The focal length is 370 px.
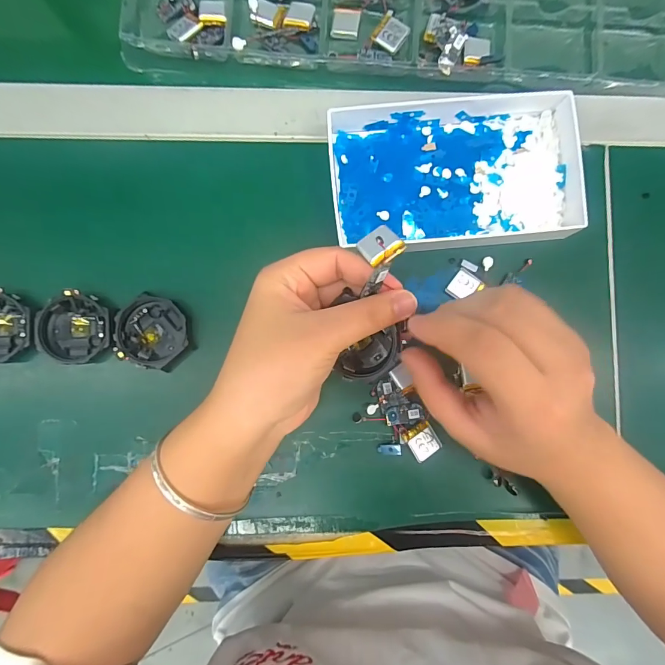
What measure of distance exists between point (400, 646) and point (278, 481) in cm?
13.3

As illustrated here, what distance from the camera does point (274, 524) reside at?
0.859 feet

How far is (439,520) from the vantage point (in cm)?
26.0

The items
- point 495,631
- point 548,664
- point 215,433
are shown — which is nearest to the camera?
point 215,433

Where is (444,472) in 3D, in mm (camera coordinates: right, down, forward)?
(81, 101, 260)

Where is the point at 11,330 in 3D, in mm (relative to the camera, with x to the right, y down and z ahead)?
(-228, -1, 276)

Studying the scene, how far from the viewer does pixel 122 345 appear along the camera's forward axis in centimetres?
26.7

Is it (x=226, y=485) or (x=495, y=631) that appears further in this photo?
(x=495, y=631)

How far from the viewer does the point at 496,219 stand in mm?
274

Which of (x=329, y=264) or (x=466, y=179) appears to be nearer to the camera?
(x=329, y=264)

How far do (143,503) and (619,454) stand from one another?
0.27 meters

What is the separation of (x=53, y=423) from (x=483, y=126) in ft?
1.25

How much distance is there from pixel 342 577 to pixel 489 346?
290 millimetres

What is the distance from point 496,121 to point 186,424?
11.90 inches

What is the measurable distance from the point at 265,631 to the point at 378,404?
179 millimetres

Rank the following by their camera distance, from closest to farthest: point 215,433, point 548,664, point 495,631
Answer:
point 215,433
point 548,664
point 495,631

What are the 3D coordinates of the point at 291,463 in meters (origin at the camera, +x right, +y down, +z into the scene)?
(-0.029, 0.095, 0.267)

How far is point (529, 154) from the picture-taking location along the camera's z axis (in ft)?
0.90

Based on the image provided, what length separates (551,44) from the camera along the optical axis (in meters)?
0.30

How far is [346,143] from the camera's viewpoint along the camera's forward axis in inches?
11.09

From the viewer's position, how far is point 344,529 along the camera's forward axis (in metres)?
0.26

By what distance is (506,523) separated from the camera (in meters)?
0.26

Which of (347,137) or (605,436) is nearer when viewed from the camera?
(605,436)
